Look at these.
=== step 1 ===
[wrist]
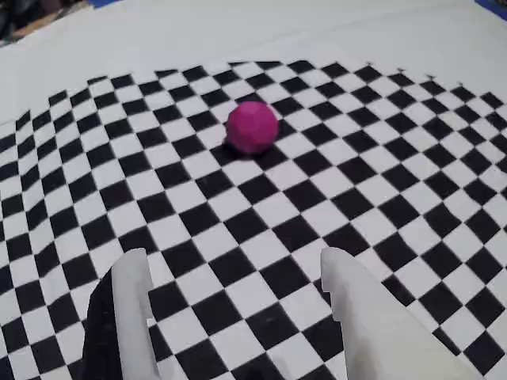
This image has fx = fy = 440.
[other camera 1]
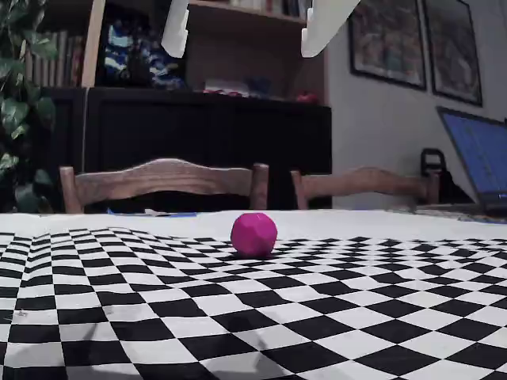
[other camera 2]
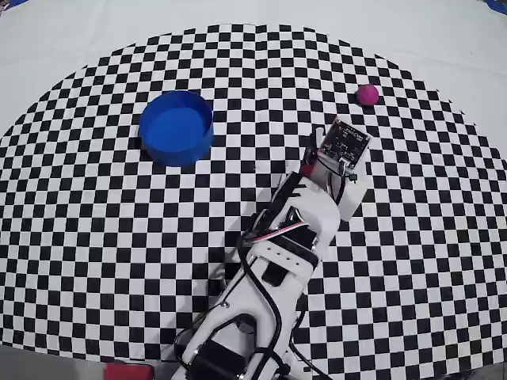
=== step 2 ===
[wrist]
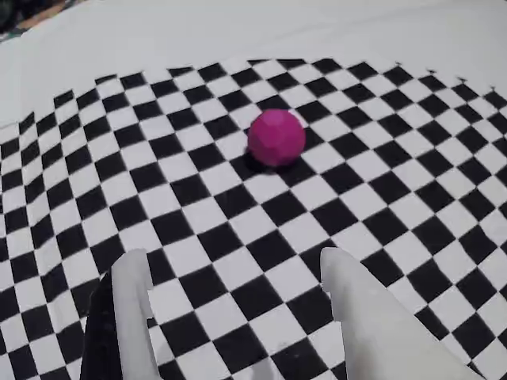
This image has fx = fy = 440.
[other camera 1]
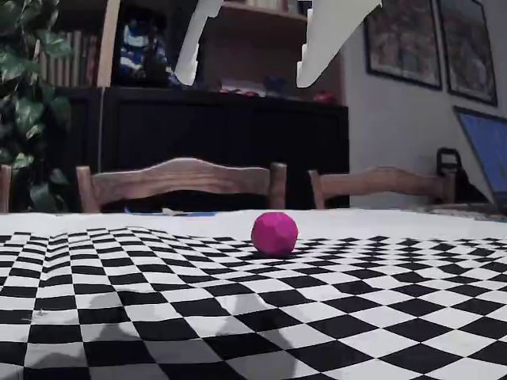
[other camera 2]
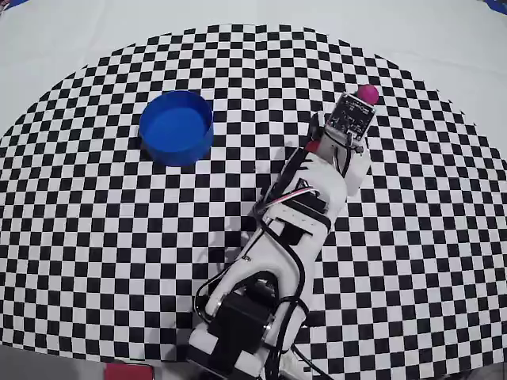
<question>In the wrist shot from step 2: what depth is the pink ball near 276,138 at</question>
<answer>roughly 24.0 cm</answer>
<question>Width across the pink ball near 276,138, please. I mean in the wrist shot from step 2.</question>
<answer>roughly 3.4 cm</answer>
